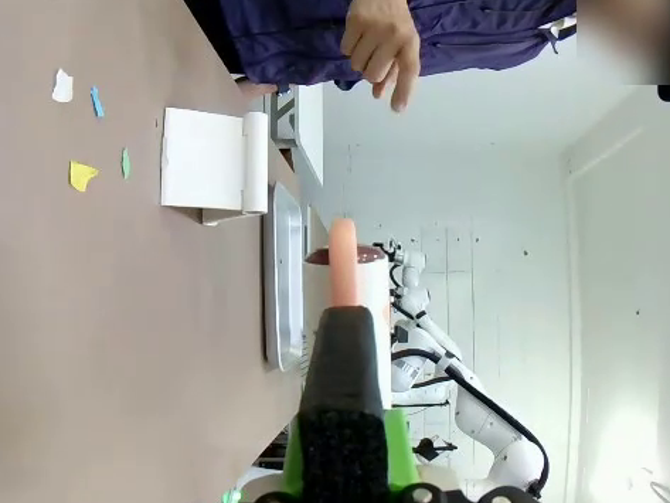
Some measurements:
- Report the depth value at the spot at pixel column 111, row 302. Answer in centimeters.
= 38.1
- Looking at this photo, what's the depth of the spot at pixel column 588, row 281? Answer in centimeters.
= 343.3
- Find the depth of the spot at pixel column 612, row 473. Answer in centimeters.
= 272.6
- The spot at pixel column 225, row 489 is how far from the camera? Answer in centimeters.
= 63.4
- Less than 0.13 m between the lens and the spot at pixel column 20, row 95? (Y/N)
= N
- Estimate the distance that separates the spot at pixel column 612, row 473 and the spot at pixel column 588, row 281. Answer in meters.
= 1.398
